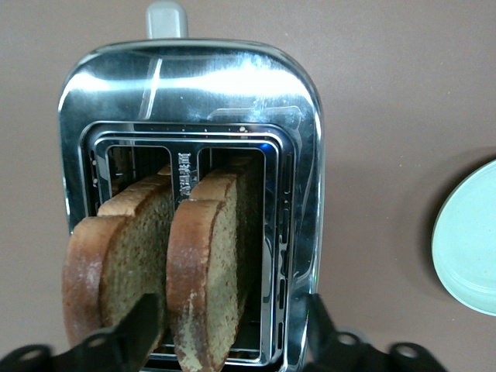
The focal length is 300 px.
[request] If the plate near column 463, row 236 were shoved to the left across the picture, would it head toward the middle or the edge?
[reply] The middle.
[request] To move the plate near column 463, row 236 farther from the middle of the picture, which way would it have to go, left or right?
[reply] Right.
